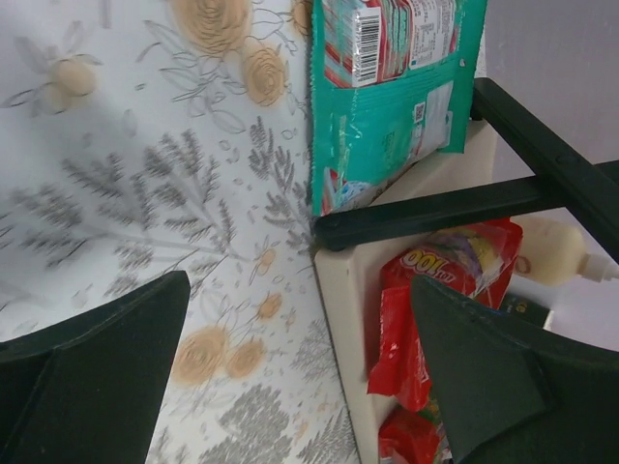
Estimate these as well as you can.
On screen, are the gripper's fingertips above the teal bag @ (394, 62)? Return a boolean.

false

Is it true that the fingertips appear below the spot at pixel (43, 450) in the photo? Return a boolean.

false

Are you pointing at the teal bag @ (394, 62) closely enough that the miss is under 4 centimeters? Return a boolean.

false

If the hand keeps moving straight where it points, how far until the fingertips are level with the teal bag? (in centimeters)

12.7

